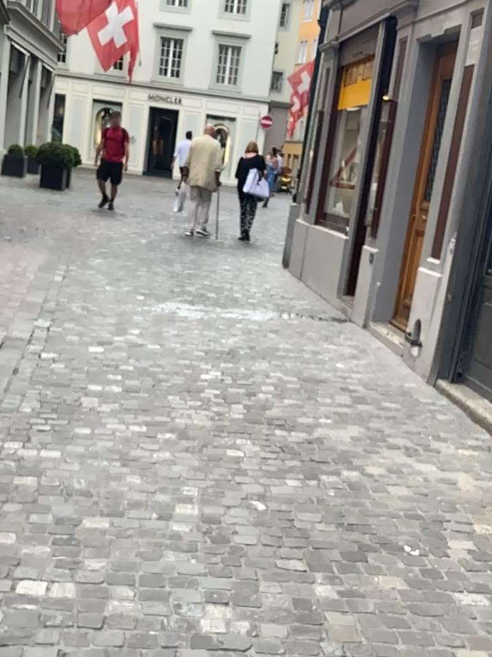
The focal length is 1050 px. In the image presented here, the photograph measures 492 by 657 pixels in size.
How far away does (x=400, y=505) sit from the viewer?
14.3 feet

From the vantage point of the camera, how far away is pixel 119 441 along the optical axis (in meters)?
4.68

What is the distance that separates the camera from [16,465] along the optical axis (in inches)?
166

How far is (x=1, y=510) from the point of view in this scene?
3743mm

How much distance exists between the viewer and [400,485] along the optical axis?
15.2ft

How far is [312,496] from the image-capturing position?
433 cm

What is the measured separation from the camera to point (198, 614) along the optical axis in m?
3.11

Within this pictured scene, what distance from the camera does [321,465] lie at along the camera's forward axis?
4744 mm
